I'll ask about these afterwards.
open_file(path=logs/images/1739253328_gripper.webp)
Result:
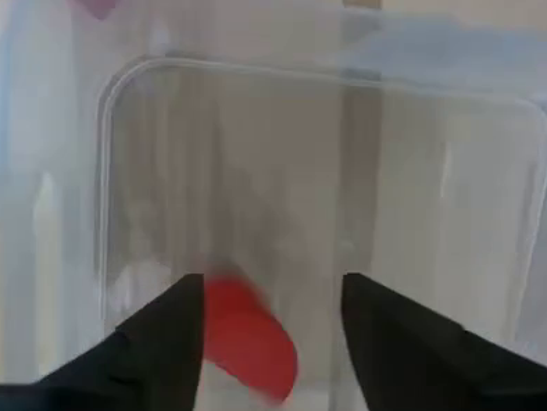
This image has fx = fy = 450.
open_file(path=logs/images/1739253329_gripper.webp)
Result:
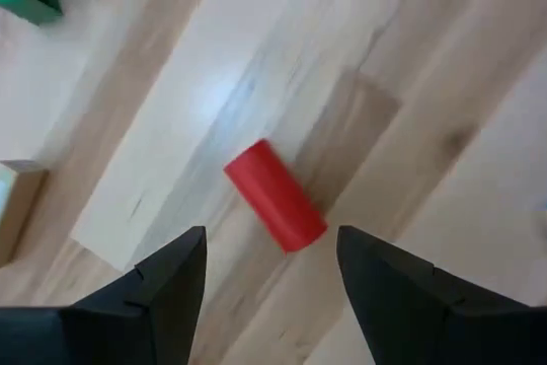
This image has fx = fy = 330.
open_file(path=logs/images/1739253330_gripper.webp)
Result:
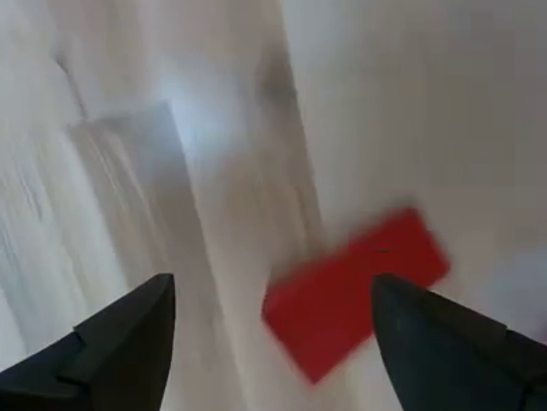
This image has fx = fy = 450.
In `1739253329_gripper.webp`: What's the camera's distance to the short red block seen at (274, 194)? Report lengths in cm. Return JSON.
{"result_cm": 17.2}
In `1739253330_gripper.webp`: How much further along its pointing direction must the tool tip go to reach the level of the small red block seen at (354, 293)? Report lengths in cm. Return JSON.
{"result_cm": 4.0}
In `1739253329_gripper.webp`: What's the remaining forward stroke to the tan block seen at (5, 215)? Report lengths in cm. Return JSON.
{"result_cm": 8.7}
